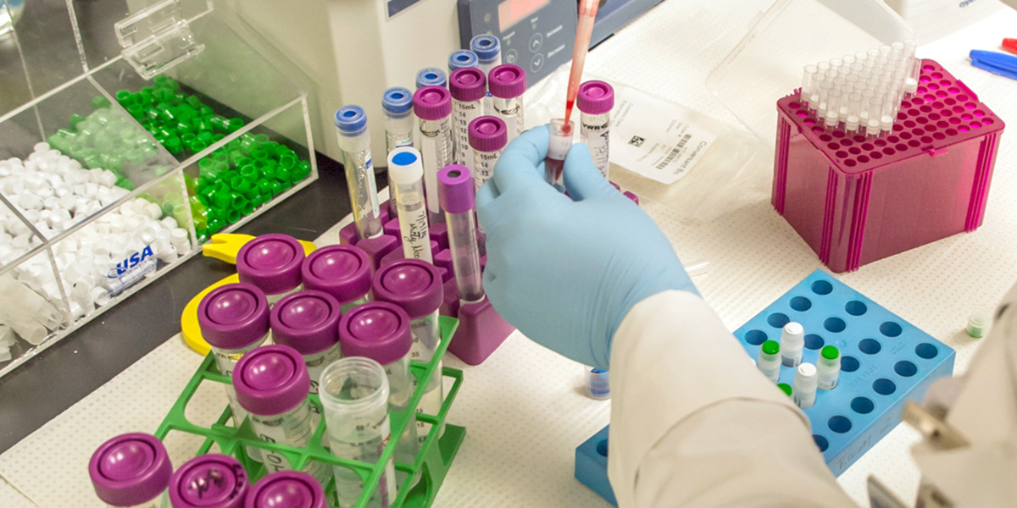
Which is closer: the red object at pixel <886, 173>, the purple screw cap at pixel <270, 380>? Tell me briefly.

The purple screw cap is closest.

Find the true width of the test tube with blue cap at pixel <359, 171>. Give it in mm. Tell me briefly.

16 millimetres

open gripper how much for the purple screw cap at pixel <270, 380>, in mm? Tell me briefly.

Approximately 34 millimetres.

Let me know whether the red object at pixel <886, 173> exceeds 70 millimetres in width. (yes/no)

Yes.

gripper aperture needed for the blue nitrile glove, in mm? Tell me briefly.

Probably around 101 millimetres.

